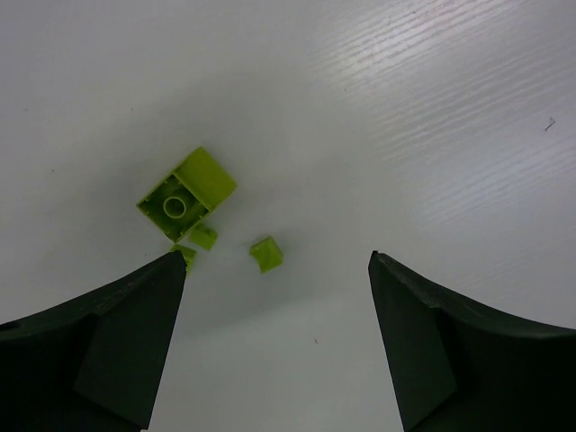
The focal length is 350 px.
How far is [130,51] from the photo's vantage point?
0.628 feet

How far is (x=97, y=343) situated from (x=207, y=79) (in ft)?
0.508

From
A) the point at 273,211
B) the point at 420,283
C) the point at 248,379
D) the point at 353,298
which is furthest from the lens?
the point at 248,379

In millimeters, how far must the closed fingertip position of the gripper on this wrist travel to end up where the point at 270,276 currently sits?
92

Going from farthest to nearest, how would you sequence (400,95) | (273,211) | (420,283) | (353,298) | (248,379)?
(248,379)
(353,298)
(273,211)
(400,95)
(420,283)

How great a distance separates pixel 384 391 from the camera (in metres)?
0.270

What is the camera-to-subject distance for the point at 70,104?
0.662ft

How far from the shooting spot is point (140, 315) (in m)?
0.107

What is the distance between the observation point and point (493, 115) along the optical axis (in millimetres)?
199

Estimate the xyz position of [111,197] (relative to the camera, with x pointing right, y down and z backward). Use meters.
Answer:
(-0.113, -0.012, -0.221)

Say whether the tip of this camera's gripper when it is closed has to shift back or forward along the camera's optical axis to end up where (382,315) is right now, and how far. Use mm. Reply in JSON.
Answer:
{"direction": "back", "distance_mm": 20}

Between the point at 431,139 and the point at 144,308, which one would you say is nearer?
the point at 144,308

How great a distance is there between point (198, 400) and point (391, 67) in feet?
0.902

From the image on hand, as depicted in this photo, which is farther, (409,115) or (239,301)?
(239,301)

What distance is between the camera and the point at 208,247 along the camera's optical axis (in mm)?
224

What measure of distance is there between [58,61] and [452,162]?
232 mm

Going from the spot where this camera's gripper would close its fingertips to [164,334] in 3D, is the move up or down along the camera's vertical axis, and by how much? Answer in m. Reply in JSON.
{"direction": "down", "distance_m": 0.024}

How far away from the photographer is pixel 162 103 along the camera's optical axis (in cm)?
20.1

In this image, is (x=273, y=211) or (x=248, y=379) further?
(x=248, y=379)

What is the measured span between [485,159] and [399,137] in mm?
54

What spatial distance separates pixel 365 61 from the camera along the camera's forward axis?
0.626ft

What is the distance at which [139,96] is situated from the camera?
200mm

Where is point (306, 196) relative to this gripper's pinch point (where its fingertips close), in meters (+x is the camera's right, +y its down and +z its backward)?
(0.016, -0.031, -0.069)

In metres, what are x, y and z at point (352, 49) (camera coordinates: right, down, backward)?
(0.033, -0.090, -0.189)

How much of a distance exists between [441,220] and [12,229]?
0.279 m

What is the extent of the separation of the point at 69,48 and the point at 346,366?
0.271 metres

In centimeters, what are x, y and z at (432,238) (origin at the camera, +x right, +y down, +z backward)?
(9.0, 1.4, -22.6)
